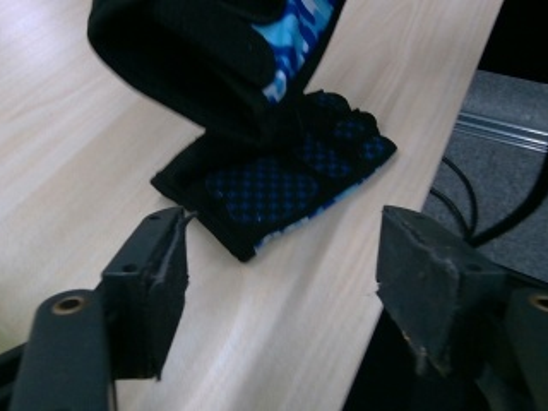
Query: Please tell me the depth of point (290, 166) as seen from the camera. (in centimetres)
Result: The depth is 19.2 cm.
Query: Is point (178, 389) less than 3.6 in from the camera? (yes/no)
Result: no
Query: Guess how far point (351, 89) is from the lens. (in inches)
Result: It's about 9.7 in away.
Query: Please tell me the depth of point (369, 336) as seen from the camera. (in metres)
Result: Maybe 0.151 m.
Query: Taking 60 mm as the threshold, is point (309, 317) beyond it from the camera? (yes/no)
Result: yes
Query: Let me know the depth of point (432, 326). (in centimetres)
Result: I'd estimate 7.8 cm.
